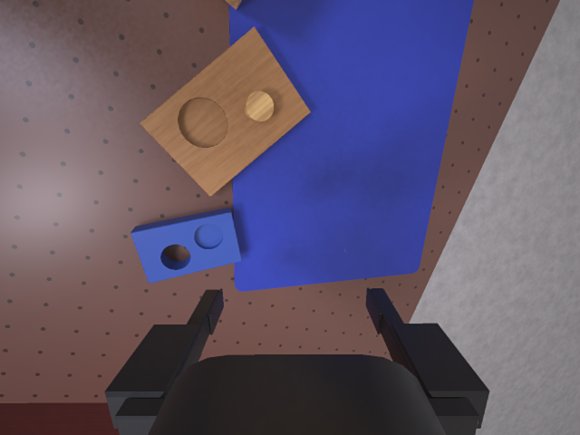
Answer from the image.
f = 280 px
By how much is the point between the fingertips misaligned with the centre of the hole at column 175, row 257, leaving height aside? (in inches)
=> 2.9
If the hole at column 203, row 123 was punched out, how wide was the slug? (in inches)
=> 1.4
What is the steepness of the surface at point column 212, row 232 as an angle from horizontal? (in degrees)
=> 0
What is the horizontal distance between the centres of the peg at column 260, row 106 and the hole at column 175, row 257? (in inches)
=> 5.3
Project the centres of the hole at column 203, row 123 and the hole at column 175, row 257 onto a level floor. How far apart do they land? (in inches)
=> 4.2
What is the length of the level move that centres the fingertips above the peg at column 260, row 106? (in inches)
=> 3.7
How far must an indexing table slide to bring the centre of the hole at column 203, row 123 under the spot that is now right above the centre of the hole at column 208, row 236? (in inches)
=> 3.5
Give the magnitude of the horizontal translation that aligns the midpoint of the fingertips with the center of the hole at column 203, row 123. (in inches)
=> 3.6
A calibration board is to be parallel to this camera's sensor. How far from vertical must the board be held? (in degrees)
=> 67
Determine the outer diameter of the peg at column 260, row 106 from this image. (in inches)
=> 0.8
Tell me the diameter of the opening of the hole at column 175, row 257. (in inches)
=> 0.9
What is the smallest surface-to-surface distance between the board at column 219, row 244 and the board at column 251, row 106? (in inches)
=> 0.6
